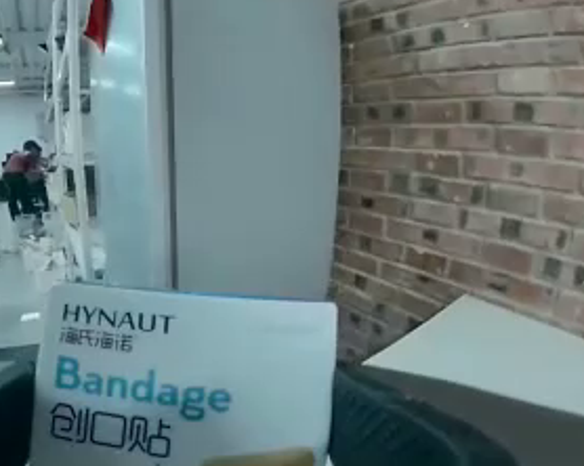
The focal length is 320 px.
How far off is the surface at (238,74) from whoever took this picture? 58.6 cm
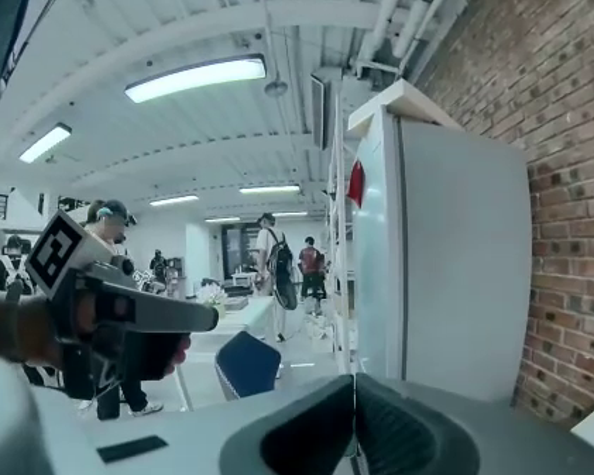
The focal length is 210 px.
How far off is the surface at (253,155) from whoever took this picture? 364.3 cm
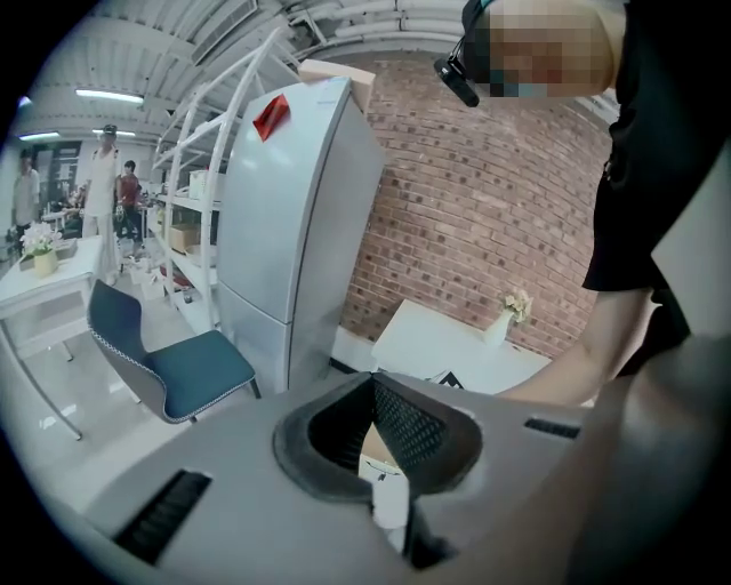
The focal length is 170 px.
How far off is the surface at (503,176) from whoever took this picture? 67.9 cm
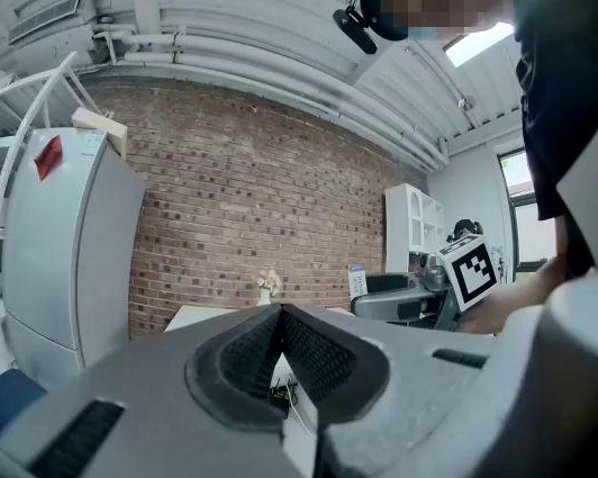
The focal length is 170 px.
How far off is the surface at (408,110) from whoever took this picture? 153.3 cm
